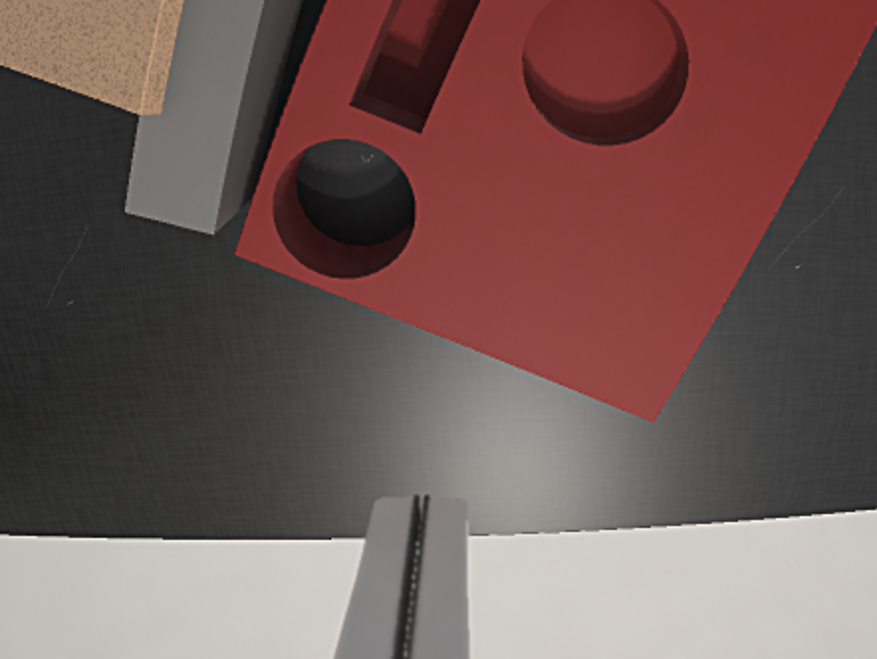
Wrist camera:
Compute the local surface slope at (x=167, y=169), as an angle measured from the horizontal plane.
0 deg

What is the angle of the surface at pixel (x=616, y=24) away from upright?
90 deg

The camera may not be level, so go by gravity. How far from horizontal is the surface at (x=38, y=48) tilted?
23 deg

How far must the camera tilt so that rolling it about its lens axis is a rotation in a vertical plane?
66 deg

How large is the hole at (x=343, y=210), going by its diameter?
4.9 cm

